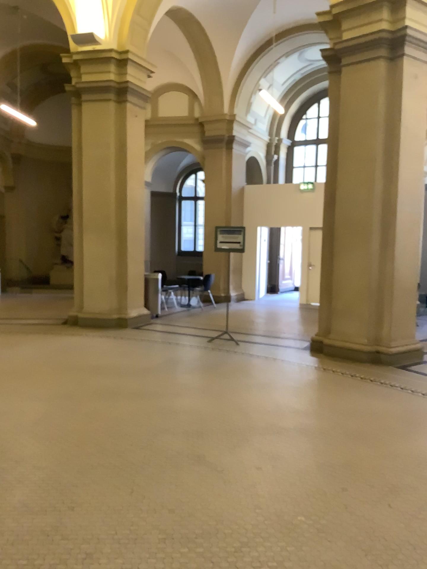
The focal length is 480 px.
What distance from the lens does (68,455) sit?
3.43 metres

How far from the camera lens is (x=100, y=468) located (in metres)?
3.25

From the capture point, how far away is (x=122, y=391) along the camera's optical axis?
482 cm

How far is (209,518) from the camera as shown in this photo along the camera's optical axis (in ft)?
8.93

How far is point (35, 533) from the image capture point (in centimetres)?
254

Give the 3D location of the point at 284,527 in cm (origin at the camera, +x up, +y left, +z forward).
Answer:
(-138, -40, 265)

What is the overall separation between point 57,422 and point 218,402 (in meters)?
1.47

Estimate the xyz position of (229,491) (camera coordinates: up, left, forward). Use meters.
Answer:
(-1.34, -0.10, 3.01)

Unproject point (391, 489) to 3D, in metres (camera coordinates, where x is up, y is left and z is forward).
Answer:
(-1.36, -1.15, 3.08)

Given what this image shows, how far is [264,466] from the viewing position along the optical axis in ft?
10.9

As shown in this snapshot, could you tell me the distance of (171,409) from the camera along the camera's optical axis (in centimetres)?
439

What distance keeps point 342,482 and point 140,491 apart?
132cm

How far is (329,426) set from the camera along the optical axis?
4.08 m

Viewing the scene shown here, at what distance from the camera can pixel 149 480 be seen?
312cm
